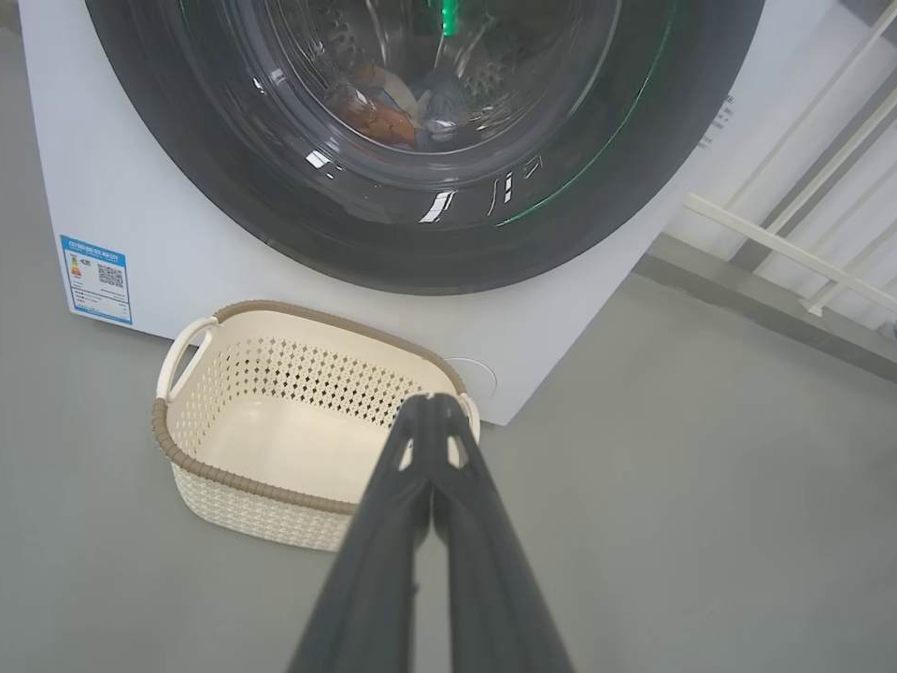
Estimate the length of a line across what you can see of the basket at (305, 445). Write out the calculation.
Physical span ~ 23.4 cm
Edges: (276, 541), (344, 320)
Span in pixels = sqrt((344 - 276)**2 + (541 - 320)**2) = 231 px
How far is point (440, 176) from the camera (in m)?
0.42
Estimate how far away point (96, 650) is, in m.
0.35
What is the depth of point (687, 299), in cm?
128.7
